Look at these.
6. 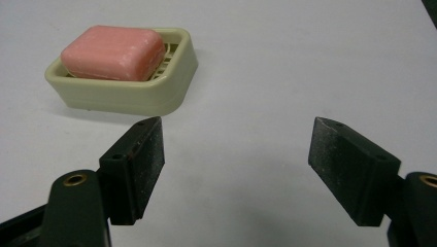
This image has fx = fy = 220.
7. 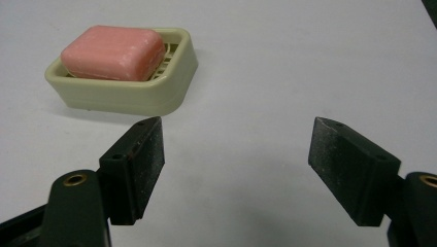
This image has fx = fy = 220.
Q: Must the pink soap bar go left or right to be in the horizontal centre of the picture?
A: Right
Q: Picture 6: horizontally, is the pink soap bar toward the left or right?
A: Left
